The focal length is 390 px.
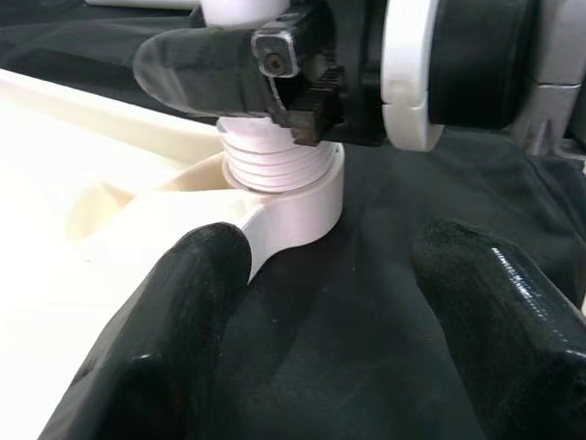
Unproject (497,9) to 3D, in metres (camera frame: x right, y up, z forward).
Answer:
(0.043, 0.045, 0.081)

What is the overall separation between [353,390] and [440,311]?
0.245ft

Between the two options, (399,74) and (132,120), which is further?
(132,120)

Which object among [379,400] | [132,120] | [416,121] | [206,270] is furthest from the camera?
[132,120]

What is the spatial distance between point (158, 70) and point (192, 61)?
0.049 ft

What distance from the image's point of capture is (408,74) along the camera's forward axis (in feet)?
0.296

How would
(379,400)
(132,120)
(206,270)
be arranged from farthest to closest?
(132,120) > (379,400) > (206,270)

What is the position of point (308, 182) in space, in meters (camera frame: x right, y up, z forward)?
(0.007, 0.016, 0.165)

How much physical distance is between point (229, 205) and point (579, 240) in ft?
0.554

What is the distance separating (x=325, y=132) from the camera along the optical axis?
0.113 metres

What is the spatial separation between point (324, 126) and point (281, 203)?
61mm

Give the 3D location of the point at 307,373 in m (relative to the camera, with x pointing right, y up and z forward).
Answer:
(0.006, -0.060, 0.154)

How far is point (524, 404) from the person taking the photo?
61mm

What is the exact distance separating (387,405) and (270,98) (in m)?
0.113

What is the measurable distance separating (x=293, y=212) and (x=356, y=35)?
9.0cm

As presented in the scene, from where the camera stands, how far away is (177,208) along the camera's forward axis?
160 millimetres

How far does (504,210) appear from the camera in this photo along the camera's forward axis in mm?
201

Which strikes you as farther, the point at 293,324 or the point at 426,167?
the point at 426,167

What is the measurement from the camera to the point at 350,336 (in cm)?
16.2

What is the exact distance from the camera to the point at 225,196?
0.164 meters

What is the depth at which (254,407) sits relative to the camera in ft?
0.484

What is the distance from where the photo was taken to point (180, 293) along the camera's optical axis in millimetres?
68

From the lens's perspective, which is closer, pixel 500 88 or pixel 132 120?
pixel 500 88
